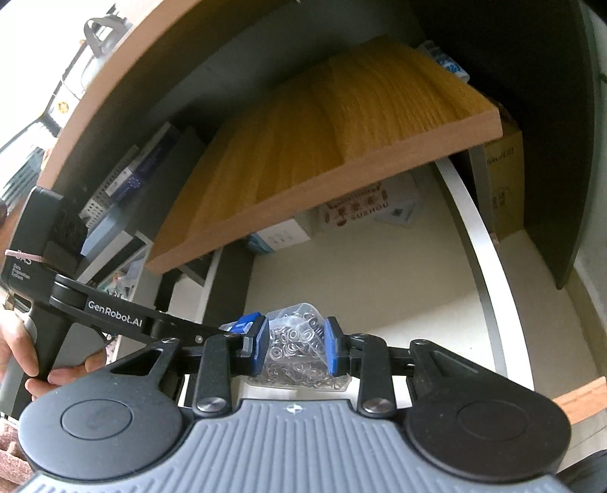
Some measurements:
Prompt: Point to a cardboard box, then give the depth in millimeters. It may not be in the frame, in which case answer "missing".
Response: (x=501, y=182), 484 millimeters

